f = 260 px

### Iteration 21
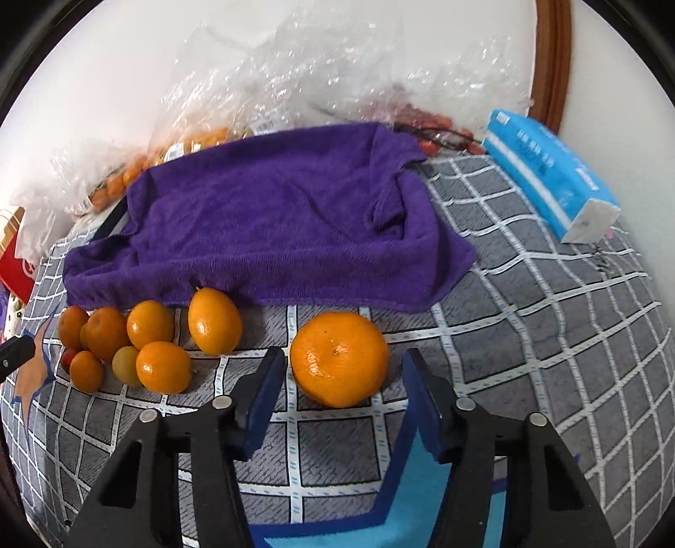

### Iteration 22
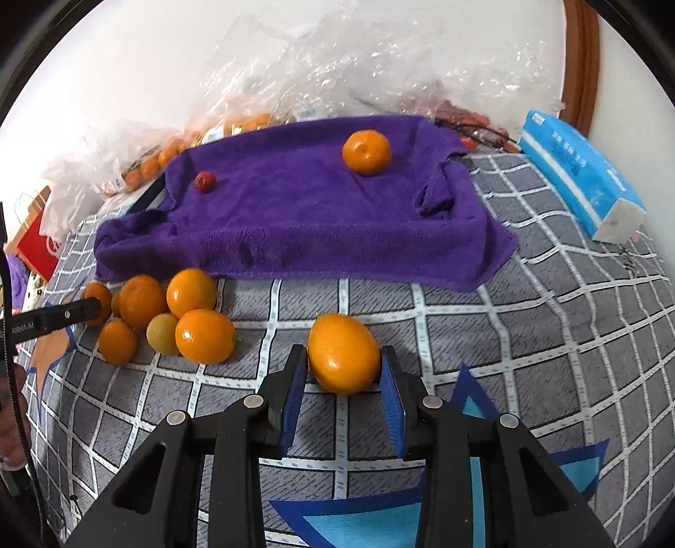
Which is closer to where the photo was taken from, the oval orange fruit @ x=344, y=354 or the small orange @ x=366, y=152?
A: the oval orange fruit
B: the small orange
A
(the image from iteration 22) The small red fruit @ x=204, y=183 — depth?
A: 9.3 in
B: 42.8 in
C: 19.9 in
A
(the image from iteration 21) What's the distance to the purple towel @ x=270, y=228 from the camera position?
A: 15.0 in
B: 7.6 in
B
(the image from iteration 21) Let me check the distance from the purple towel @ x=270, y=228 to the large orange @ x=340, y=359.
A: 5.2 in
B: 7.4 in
A
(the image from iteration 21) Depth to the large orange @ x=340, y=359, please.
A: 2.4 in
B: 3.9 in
B
